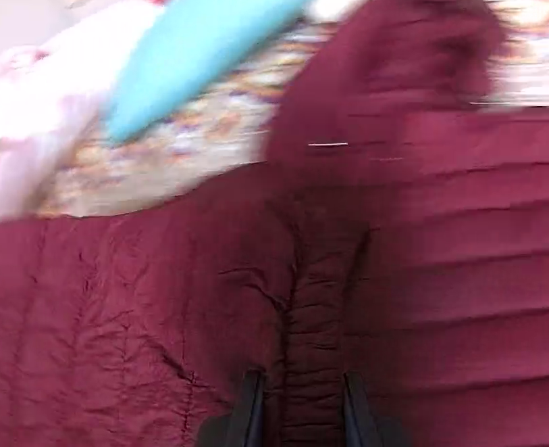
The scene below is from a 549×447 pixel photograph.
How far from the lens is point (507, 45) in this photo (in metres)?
0.403

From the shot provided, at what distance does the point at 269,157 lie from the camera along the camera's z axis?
343 mm

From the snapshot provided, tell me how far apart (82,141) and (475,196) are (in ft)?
2.457

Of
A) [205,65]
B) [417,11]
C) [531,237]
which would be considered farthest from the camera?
[205,65]

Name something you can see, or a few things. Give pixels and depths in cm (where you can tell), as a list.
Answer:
- hood (406, 40): 35.6 cm
- ruched cuff (315, 351)

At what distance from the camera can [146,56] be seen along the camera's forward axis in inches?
22.25

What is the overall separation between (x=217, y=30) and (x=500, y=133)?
422 mm

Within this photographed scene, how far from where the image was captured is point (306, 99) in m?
0.340

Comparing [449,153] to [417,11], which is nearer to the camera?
[449,153]

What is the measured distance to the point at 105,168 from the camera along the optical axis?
61.2 cm

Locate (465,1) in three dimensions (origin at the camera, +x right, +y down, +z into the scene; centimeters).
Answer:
(19.5, -24.2, 36.3)

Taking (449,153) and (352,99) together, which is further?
(352,99)

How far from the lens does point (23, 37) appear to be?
151.3cm

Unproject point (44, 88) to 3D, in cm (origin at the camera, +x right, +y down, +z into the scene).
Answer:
(-43.8, -26.8, 68.2)

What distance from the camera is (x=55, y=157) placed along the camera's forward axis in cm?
69.8

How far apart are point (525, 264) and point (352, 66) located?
0.218 metres

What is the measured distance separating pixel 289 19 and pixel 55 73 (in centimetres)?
47.4

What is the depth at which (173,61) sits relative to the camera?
0.552m
